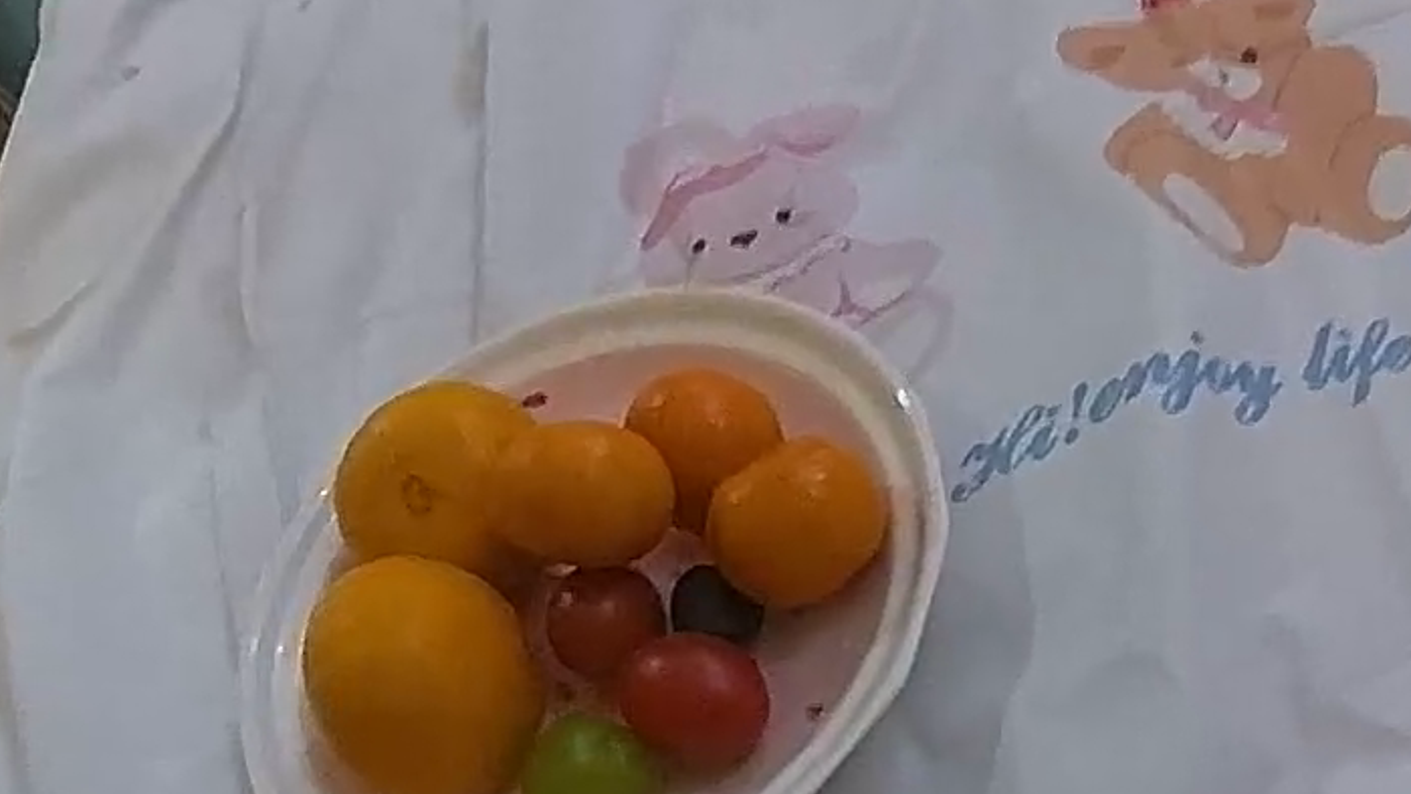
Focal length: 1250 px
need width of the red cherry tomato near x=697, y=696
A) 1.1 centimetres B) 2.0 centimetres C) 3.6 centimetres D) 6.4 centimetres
C

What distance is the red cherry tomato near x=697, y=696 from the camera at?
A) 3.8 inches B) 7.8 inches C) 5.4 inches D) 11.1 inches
D

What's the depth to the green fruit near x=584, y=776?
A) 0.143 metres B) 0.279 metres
B

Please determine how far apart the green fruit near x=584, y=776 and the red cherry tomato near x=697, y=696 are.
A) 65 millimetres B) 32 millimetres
B

